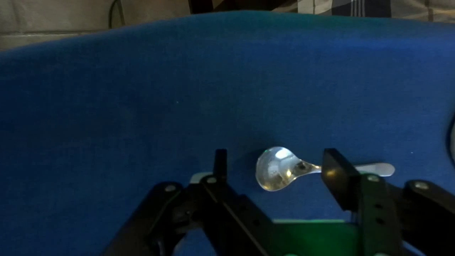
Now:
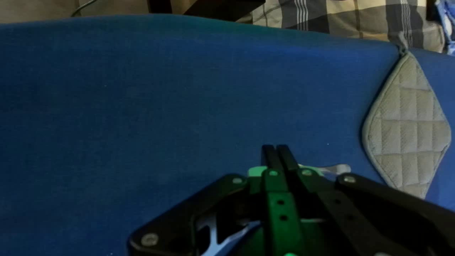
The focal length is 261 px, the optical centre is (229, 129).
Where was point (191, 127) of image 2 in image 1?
[267, 143]
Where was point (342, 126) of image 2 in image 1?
[428, 131]
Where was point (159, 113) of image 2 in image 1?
[233, 130]
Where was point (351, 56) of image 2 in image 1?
[443, 46]
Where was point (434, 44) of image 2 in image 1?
out of view
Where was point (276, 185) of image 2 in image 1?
on the gripper
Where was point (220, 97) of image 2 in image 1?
[298, 106]
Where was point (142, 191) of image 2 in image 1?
hidden
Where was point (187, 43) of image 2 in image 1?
[263, 45]
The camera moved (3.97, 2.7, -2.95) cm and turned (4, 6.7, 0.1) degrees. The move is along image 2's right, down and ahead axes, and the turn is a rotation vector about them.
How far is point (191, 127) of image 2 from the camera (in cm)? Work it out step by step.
Same point in image 1: (267, 143)
Lens distortion: small
With the camera's turn undone = (267, 143) rotated by (-4, -6.7, -0.1) degrees = (236, 161)
Shift in x = 236 - 191 = 45 px
Pixels from centre = 236 - 229 = 7 px
Depth = (focal length × move right - pixels from centre × move ahead) / shift = (261 × 3.97 - 7 × (-2.95)) / 45 = (1036.17 - (-20.65)) / 45 = 1056.82 / 45 = 23.5 cm
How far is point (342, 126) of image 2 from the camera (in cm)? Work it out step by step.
Same point in image 1: (428, 131)
Lens distortion: small
With the camera's turn undone = (428, 131) rotated by (-4, -6.7, -0.1) degrees = (384, 148)
Shift in x = 384 - 342 = 42 px
Pixels from centre = 384 - 229 = 155 px
Depth = (focal length × move right - pixels from centre × move ahead) / shift = (261 × 3.97 - 155 × (-2.95)) / 42 = (1036.17 - (-457.25)) / 42 = 1493.42 / 42 = 35.6 cm
